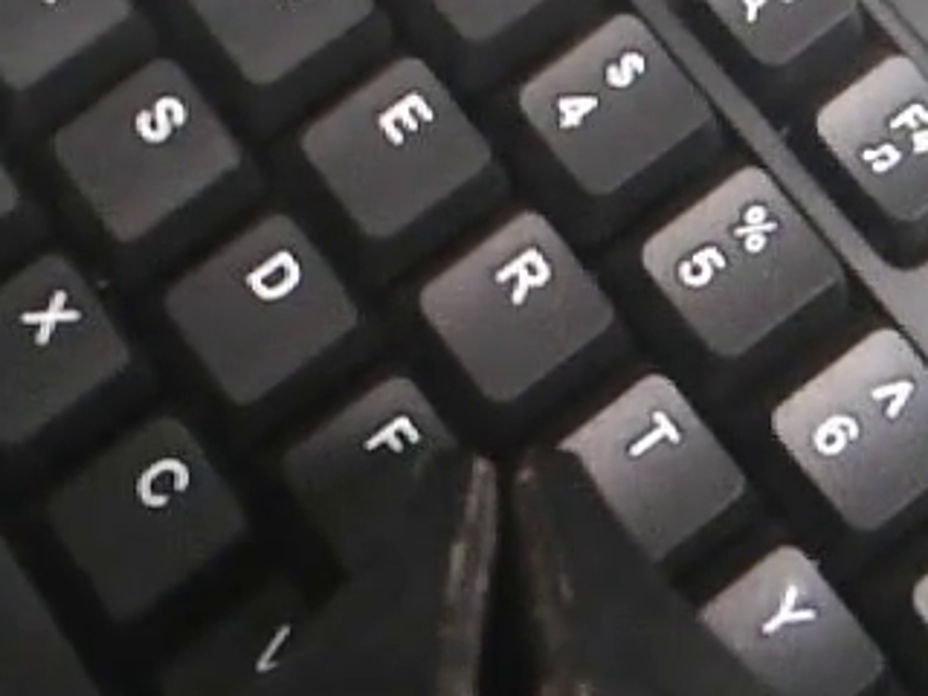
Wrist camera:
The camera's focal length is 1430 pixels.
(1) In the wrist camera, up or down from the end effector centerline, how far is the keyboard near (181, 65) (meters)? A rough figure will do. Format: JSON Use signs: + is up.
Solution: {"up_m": 0.04}
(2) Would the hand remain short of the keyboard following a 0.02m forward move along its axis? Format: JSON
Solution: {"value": true}
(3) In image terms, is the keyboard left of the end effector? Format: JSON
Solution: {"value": true}
